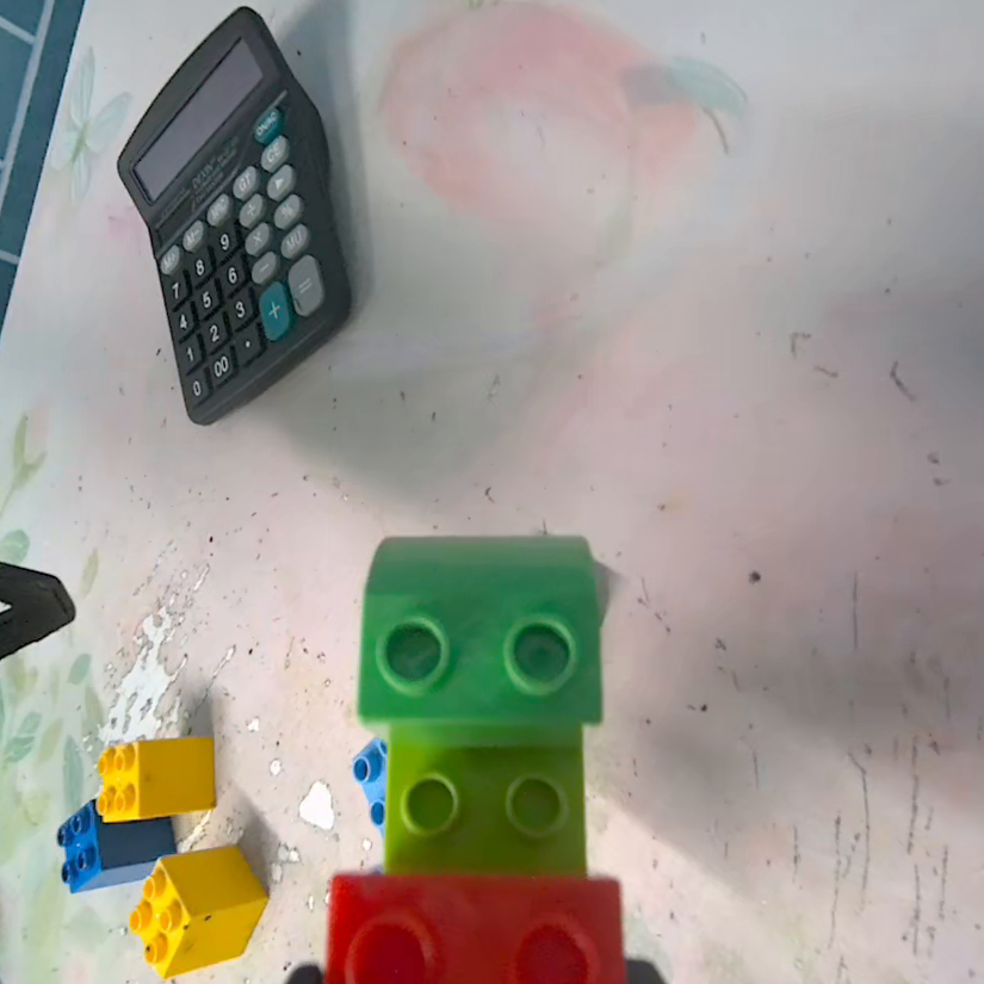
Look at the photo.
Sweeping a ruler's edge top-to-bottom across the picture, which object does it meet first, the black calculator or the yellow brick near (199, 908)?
the black calculator
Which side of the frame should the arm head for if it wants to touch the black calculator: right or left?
left
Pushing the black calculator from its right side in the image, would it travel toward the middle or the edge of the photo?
the edge
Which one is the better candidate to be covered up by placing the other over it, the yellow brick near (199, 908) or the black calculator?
the yellow brick
